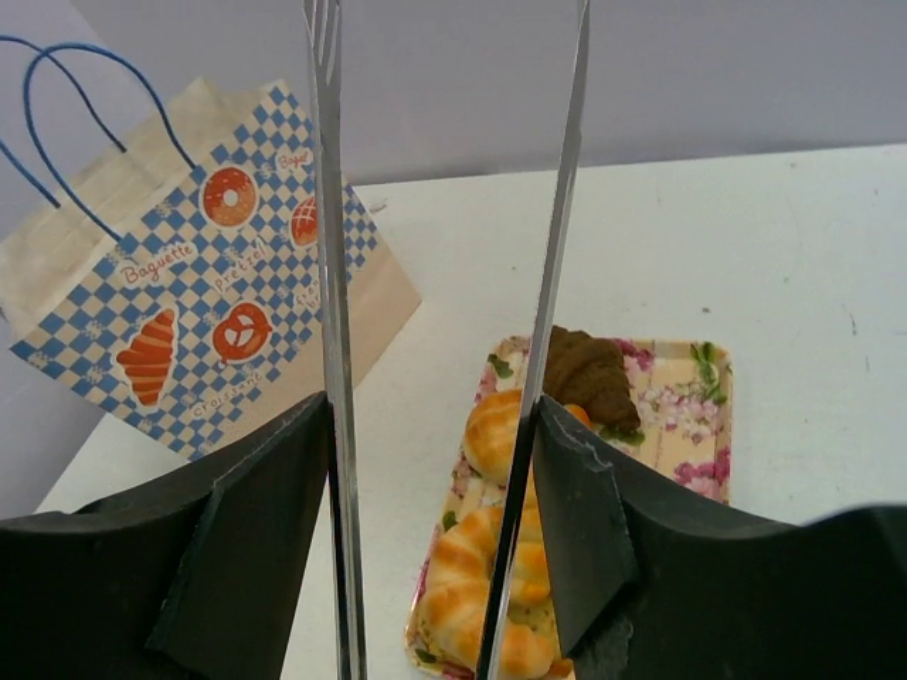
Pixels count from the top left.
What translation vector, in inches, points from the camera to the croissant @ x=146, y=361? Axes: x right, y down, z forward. (-8.8, 0.4, 15.8)
